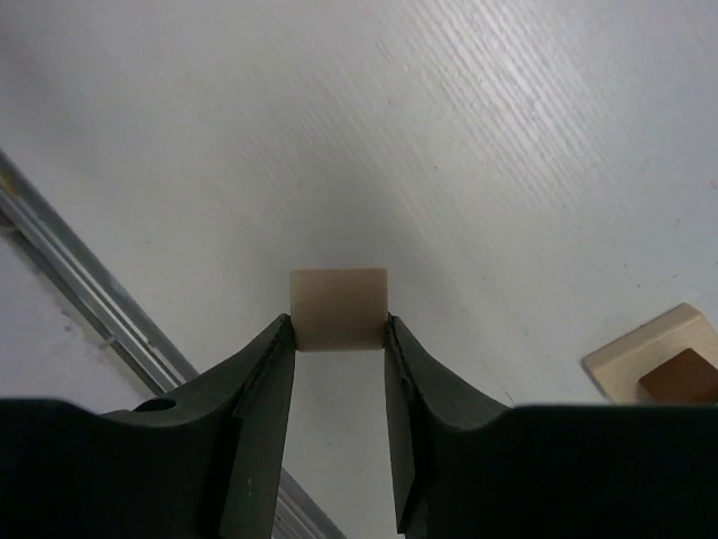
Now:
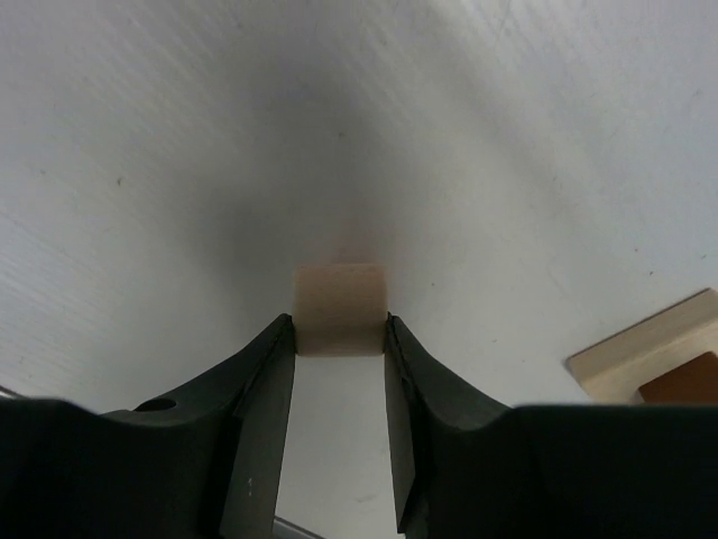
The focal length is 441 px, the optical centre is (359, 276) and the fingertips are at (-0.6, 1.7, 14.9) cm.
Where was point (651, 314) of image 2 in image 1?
[645, 322]
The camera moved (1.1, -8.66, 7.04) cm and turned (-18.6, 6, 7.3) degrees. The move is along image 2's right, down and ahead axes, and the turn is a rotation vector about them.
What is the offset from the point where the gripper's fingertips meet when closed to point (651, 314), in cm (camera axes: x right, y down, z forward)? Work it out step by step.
Match in image 1: (645, 322)
Lens distortion: small
Corrected for the turn = (645, 322) rotated by (18.6, -6, -7.3) degrees = (585, 146)
Parallax in y = 146 - 314 = -168 px
Pixels from centre = 146 - 276 = -130 px
Depth = (focal length * move down - pixels from centre * move ahead) / parallax = (441 * (-8.66) - (-130) * 7.04) / (-168) = (-3819.06 - (-915.2)) / (-168) = -2903.86 / (-168) = 17.3 cm
Right of the camera = (x - centre x) * depth / focal length = (651 - 359) * 17.3 / 441 = 11.5 cm
Down from the camera = (y - centre y) * depth / focal length = (314 - 276) * 17.3 / 441 = 1.5 cm
Offset = (right, down, depth) - fingertips = (11.5, 1.5, 17.3) - (-0.6, 1.7, 14.9) = (12.1, -0.2, 2.4) cm
Between the fingers? no
